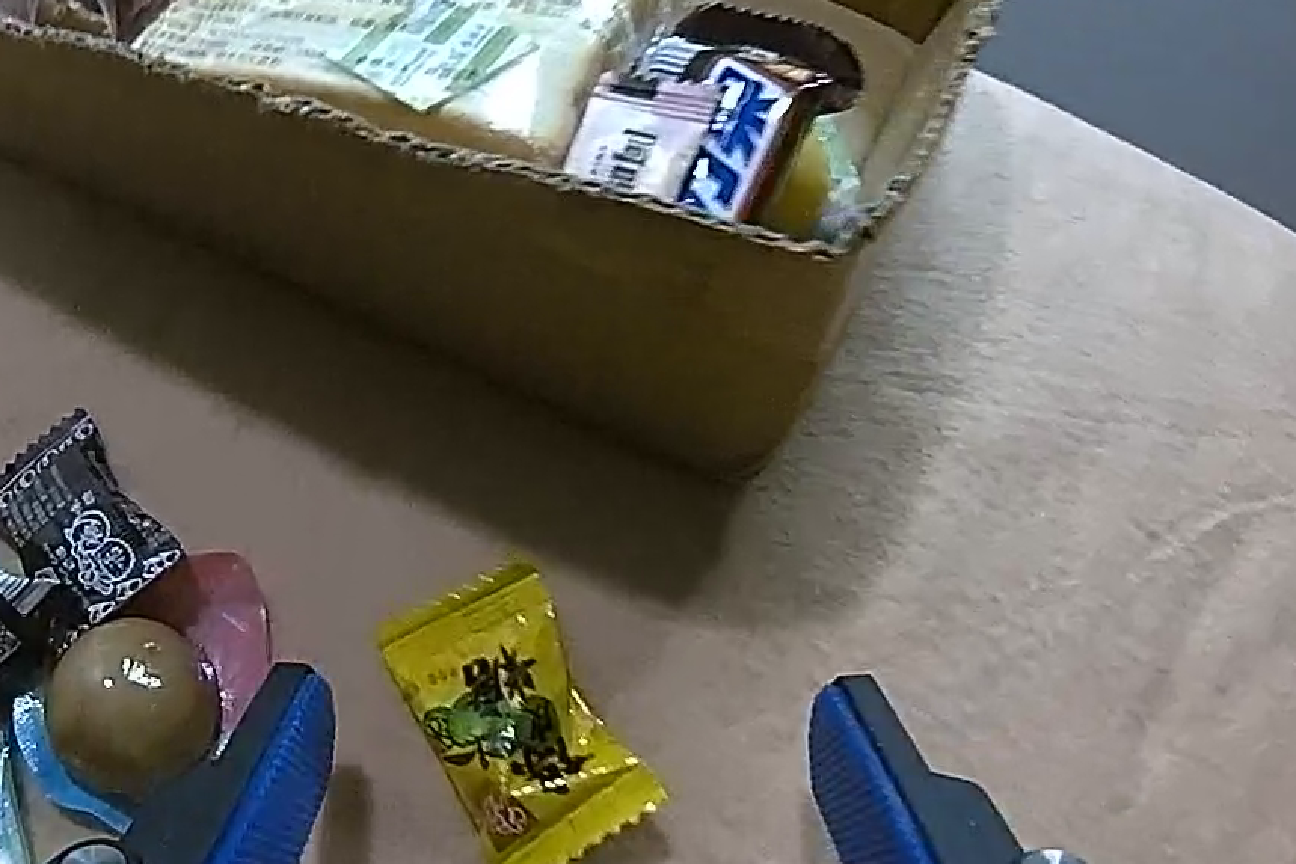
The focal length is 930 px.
Which of the image's two halves, left or right, should you print if you want the part of the tan cloth at column 1198, row 548 out of the print?

left

Moving the tan cloth at column 1198, row 548 away from the photo's centre by pushing: which side is the pusher on, right or left?

left

